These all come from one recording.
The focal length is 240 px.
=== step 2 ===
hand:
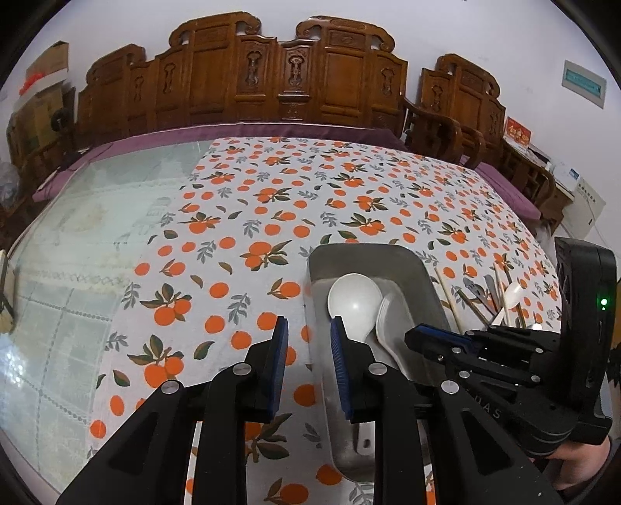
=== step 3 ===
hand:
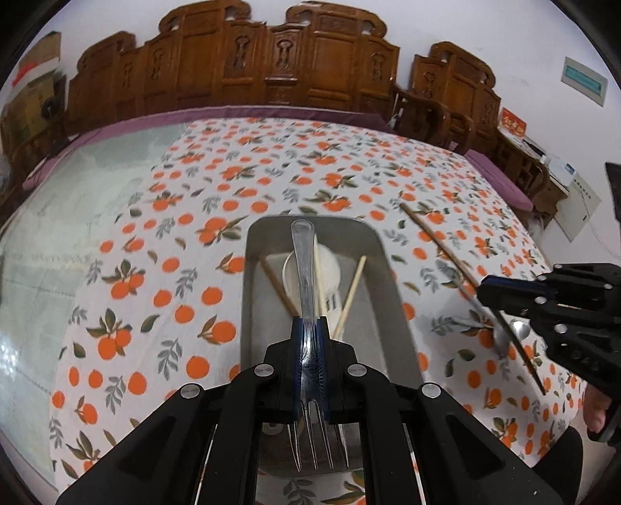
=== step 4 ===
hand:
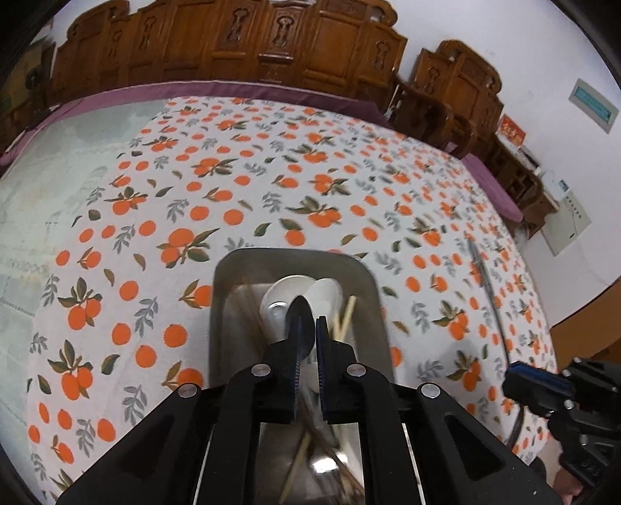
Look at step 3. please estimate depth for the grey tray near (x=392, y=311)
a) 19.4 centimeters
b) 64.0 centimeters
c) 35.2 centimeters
a)
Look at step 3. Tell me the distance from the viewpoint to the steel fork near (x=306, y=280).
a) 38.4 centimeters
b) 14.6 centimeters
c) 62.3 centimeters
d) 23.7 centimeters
b)
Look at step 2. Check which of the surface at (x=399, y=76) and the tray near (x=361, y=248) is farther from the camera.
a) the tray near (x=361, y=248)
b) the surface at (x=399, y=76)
b)
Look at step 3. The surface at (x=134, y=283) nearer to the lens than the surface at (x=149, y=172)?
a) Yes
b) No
a)
